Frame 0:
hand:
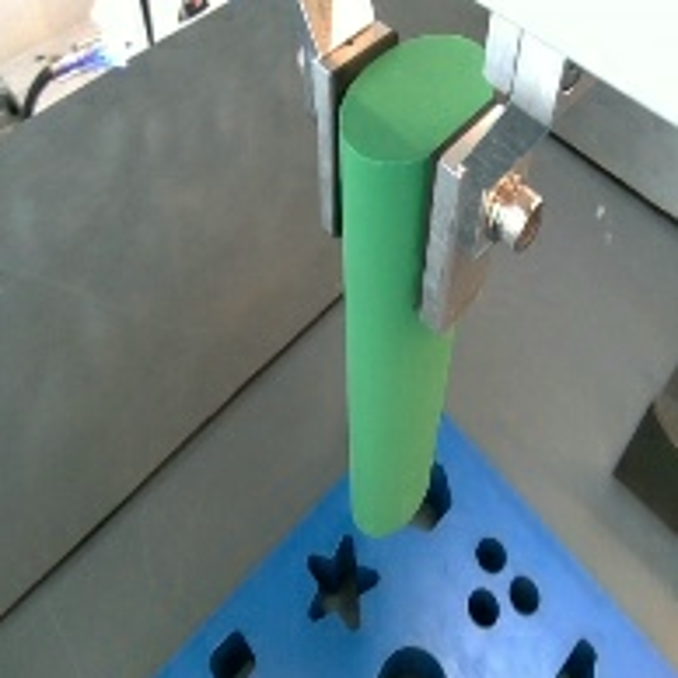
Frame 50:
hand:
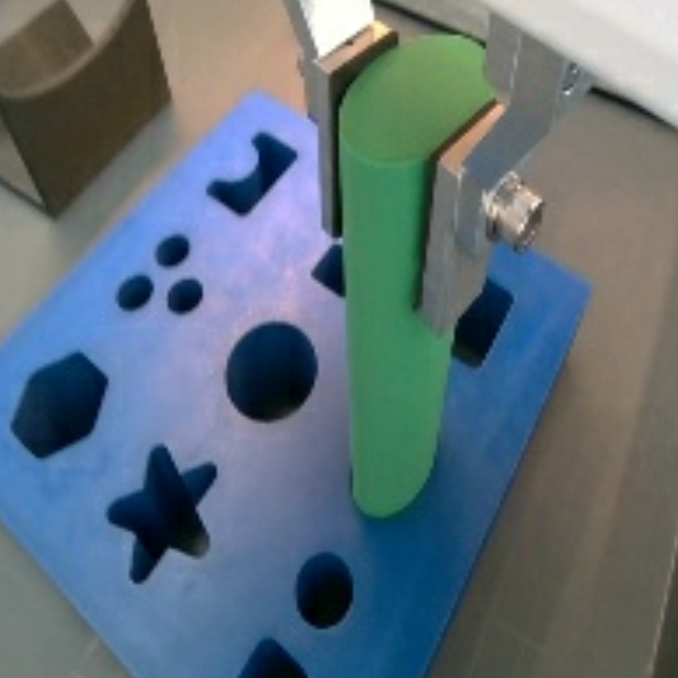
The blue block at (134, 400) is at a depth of 26 cm.
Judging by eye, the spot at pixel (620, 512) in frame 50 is 27 cm from the camera.
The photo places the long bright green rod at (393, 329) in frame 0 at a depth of 15 cm.
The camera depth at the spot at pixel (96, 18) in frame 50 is 50 cm.
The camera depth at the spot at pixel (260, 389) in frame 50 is 30 cm.
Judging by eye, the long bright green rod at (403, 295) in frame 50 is 14 cm from the camera.
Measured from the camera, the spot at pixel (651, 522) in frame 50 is 27 cm away.
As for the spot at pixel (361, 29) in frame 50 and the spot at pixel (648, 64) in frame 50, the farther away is the spot at pixel (361, 29) in frame 50.
